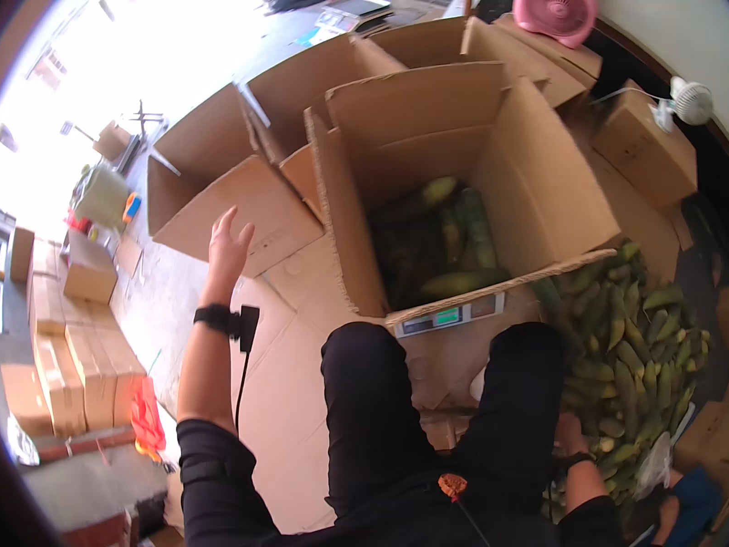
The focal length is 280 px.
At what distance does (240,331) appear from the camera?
372 mm

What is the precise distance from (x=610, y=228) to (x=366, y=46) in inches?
25.17

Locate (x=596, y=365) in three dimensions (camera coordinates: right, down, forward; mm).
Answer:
(741, 307, 642)

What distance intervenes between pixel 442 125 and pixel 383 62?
8.38 inches

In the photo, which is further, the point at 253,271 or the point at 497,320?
the point at 253,271

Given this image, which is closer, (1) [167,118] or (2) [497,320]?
(2) [497,320]

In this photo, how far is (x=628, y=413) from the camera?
534 mm

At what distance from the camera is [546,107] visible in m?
0.303

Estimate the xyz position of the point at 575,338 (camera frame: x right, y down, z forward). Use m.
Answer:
(0.671, 0.212, 0.698)

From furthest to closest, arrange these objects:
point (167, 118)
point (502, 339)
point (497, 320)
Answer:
point (167, 118)
point (497, 320)
point (502, 339)

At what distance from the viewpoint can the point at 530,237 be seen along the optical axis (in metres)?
0.493

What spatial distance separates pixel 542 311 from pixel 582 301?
15.4 centimetres

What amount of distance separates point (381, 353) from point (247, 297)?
0.689 meters

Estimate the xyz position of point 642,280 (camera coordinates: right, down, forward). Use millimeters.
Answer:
(1079, 30, 693)

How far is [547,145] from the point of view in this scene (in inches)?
13.10

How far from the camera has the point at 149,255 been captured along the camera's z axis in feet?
3.854

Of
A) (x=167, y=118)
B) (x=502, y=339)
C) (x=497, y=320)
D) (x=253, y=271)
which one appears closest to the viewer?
(x=502, y=339)

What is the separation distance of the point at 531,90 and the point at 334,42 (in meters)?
0.508

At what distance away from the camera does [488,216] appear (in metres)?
0.674

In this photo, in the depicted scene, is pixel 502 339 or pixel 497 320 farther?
pixel 497 320

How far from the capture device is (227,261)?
0.371 meters

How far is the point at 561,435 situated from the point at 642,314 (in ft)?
2.197

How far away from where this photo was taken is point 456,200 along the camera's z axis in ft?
2.275
